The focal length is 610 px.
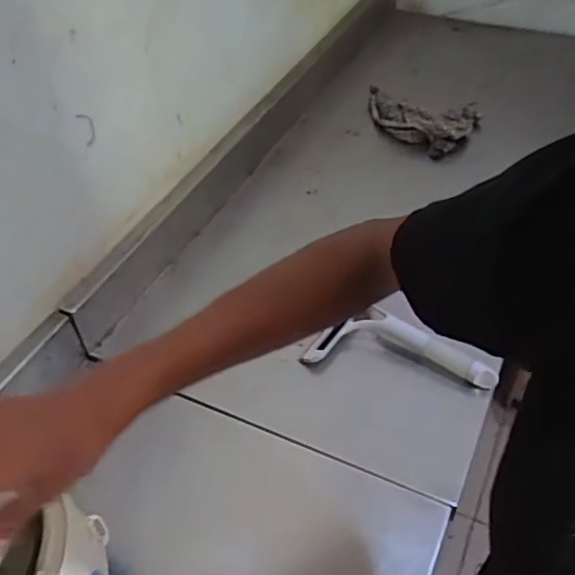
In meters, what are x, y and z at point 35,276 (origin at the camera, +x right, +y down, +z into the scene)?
(-0.343, -0.015, 0.825)

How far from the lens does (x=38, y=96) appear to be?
0.73m

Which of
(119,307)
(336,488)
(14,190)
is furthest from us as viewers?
(119,307)

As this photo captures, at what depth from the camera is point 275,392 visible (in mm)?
862

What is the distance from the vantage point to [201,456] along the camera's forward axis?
82.2 cm

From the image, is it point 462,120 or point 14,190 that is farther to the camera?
point 462,120

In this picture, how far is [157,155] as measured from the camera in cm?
106.2

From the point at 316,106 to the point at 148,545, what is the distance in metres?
0.93

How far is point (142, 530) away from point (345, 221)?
737mm

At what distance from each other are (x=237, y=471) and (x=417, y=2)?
3.863 feet

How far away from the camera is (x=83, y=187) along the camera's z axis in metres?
0.85

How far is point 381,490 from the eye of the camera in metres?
0.82

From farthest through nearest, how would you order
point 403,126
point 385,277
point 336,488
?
point 403,126, point 336,488, point 385,277

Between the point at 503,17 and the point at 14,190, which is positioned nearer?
the point at 14,190

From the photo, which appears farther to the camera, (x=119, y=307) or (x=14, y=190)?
(x=119, y=307)

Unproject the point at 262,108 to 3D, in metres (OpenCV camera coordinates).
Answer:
(-0.047, -0.345, 1.171)

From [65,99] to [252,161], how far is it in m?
0.45

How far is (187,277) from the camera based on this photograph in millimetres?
1081

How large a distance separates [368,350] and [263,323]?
456 mm

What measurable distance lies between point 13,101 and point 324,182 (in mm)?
653

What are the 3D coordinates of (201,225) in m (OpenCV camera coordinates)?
(-0.150, -0.108, 1.061)

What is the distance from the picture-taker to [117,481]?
2.600 ft

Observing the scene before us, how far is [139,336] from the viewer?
3.287ft
